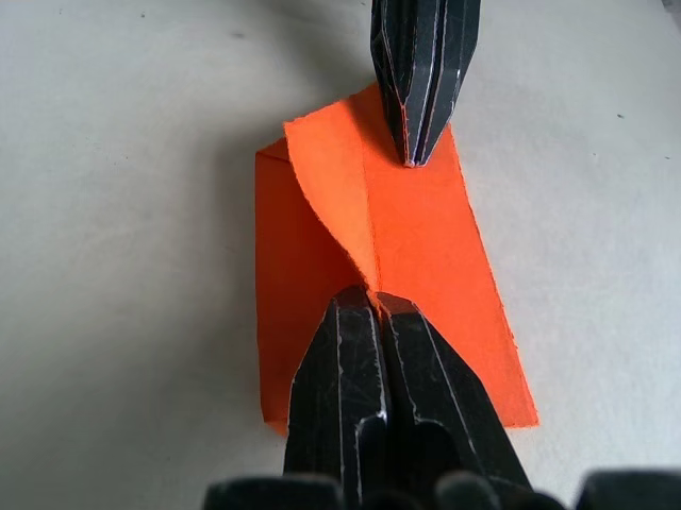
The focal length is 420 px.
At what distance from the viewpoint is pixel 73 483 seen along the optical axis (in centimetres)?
7.6

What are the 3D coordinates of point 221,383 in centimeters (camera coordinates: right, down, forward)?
(-2.7, 3.0, 9.4)

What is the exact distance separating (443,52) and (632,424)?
0.419 feet

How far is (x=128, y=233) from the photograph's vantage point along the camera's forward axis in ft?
0.33

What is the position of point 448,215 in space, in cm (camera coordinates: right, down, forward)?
(3.5, -1.2, 13.8)

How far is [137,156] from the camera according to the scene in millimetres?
112

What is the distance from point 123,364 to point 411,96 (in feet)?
0.35

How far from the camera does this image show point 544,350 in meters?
0.13

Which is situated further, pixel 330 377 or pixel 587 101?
pixel 587 101

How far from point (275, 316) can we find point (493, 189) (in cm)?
9.8

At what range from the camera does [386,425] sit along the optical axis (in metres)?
0.06

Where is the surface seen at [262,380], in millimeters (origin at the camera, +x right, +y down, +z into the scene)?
(-18, 30, 97)

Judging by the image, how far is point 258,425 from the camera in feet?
0.30

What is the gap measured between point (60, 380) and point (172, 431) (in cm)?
2.5

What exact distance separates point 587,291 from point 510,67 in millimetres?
114

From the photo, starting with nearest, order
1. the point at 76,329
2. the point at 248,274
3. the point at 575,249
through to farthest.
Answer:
the point at 76,329 < the point at 248,274 < the point at 575,249

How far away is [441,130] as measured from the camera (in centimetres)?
13.4

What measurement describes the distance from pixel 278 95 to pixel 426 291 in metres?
0.08

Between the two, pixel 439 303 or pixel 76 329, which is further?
pixel 439 303

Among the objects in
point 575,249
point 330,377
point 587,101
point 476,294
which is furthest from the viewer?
point 587,101

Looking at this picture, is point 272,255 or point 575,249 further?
point 575,249

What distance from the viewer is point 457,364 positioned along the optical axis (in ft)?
0.23

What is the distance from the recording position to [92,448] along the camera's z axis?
8.0 cm
